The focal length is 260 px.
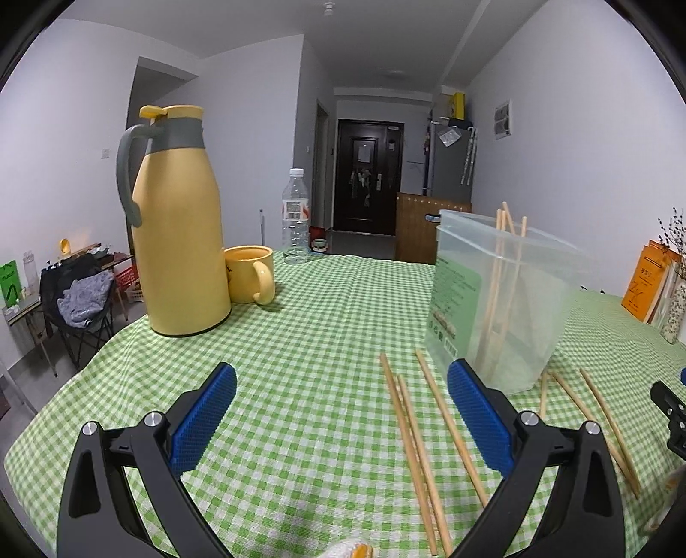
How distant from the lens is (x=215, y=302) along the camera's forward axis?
0.35m

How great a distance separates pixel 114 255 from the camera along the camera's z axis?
1480mm

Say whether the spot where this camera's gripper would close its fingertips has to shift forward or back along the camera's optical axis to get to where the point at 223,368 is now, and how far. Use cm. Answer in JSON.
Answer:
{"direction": "back", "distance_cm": 3.0}

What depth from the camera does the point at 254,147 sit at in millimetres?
2430

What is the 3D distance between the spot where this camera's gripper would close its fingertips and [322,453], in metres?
0.12

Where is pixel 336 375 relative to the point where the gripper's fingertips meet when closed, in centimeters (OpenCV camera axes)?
(-0.4, 6.0, 15.2)

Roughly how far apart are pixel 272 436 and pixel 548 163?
1938 mm

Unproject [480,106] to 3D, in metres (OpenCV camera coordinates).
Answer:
(1.607, -2.103, 2.156)

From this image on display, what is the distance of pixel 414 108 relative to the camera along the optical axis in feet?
12.46

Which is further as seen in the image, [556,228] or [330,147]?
[330,147]

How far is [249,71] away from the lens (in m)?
2.07

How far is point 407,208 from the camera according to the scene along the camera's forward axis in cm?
126.2

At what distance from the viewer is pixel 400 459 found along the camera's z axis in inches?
7.21

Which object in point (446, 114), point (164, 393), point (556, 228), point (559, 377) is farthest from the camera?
point (446, 114)

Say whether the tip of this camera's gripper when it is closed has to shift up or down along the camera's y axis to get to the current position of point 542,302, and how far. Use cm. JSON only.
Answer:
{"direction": "up", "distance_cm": 2.3}

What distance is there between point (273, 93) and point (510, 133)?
2.36 meters

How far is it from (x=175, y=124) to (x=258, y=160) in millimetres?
2619

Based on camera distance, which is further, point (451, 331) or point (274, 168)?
point (274, 168)

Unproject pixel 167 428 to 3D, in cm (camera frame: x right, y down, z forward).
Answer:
(-5.4, 4.3, 6.1)

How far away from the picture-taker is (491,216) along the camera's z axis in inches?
84.87

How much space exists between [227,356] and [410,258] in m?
1.16

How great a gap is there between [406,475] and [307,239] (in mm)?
549

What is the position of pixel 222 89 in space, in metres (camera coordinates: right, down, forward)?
(-1.366, -2.332, 2.173)

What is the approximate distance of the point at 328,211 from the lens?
4461 mm

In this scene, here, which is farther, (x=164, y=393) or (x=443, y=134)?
(x=443, y=134)

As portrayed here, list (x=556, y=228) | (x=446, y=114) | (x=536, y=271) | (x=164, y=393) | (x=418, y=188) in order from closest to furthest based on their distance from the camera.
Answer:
(x=536, y=271), (x=164, y=393), (x=556, y=228), (x=446, y=114), (x=418, y=188)

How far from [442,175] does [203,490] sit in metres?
3.25
